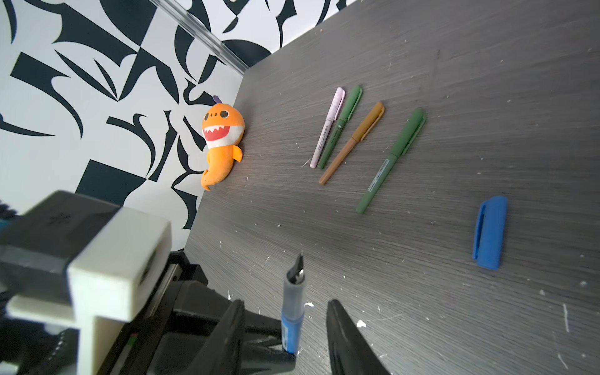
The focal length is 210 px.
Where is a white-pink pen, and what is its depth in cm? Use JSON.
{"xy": [340, 94], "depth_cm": 35.9}
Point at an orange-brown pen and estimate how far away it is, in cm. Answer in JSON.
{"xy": [376, 113], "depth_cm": 29.6}
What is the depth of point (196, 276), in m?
0.17
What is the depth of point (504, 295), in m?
0.17
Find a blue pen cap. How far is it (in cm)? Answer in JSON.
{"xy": [492, 210], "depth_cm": 18.0}
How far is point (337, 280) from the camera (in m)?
0.27
